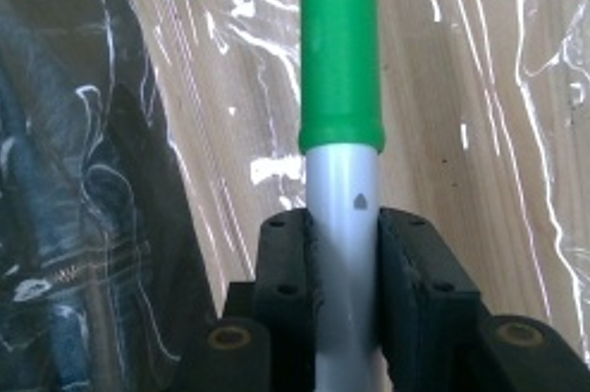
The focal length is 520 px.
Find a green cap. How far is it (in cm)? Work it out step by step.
Position in the image: (340, 60)
Edge pixels: (302, 40), (378, 40)
Size in pixels = 378 - 302 = 76 px
True size: about 1.7 cm
Distance from the camera = focal length * true size / size in pixels = 520 * 1.7 / 76 = 11.6 cm
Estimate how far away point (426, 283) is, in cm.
7.8
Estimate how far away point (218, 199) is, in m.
0.193
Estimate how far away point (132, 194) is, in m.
0.207
